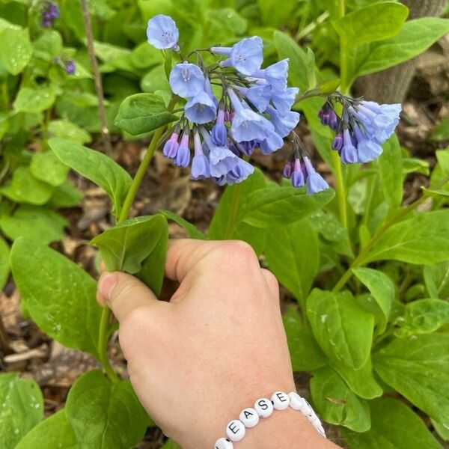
1. Along the camera's optical axis, how much farther is the green stem at pixel (120, 219) than the beaded bracelet at pixel (266, 411)? Report lengths in centimeters. No need to be exact.
7
2. Along the camera's optical axis, how much farther is the green leaf at pixel (57, 294) than the spot at (198, 257)? Report lengths in centimeters. No need to be exact.
7
3. Along the camera's optical axis, how much farther is the spot at (429, 312) than the spot at (218, 251)? Report lengths in centimeters. No need to be exact.
8
4. At what distance from the camera does the spot at (157, 340) appear? Report lengths in centimeters. No need to be exact.
38
5. For the log: distance between the spot at (157, 340) and the green stem at pixel (120, 219)? Report lengths in centimeters. No need to be exact.
8
